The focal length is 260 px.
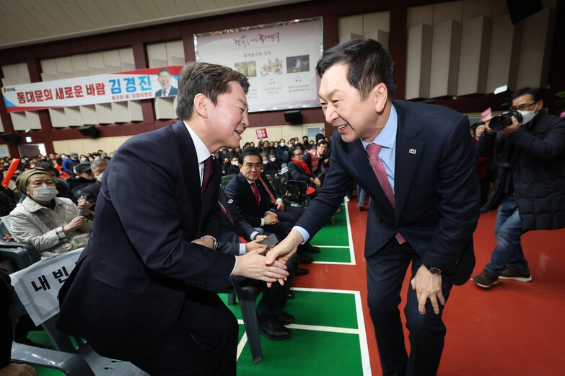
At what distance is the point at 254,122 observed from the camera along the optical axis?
12.9 m

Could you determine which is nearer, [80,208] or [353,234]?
[80,208]

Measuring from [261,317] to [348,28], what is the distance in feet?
40.6

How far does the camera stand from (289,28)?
11508 mm

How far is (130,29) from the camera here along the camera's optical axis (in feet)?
42.7

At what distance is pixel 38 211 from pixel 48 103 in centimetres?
1590

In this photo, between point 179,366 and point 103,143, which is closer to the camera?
point 179,366

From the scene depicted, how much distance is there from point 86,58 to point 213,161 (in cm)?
1734

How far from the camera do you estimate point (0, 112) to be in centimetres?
1498

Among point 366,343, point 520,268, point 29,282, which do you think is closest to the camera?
point 29,282

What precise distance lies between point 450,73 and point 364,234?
9.70m

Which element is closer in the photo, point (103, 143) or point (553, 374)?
point (553, 374)

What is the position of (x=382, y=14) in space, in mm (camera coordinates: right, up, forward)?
(4139, 7199, 10922)

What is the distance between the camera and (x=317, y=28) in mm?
11312

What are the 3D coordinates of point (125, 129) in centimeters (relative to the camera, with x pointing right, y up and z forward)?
(-820, 306, 1377)

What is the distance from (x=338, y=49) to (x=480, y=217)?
4.87 m

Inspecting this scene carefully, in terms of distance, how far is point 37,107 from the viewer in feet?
46.1

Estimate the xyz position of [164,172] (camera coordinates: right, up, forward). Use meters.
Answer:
(-0.46, 0.06, 1.02)

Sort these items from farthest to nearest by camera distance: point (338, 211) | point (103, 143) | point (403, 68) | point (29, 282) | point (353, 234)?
point (103, 143), point (403, 68), point (338, 211), point (353, 234), point (29, 282)

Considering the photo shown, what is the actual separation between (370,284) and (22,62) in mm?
21038

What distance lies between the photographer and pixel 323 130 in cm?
1235

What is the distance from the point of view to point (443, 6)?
10.3 meters

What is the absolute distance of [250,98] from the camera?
489 inches
